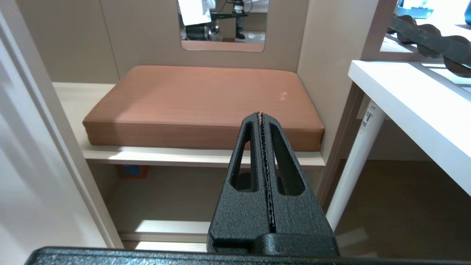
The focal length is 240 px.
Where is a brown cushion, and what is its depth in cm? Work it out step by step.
Position in the image: (206, 99)
Edge pixels: (97, 104), (315, 110)
Span in the image = √((315 − 97)² + (110 − 104)²) = 218 px
Actual span ≈ 67.1 cm
Depth = focal length × actual span / span in the image = 240 × 67.1 / 218 = 73.9 cm
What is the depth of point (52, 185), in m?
0.58
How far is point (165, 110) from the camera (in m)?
0.70
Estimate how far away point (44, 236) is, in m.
0.70
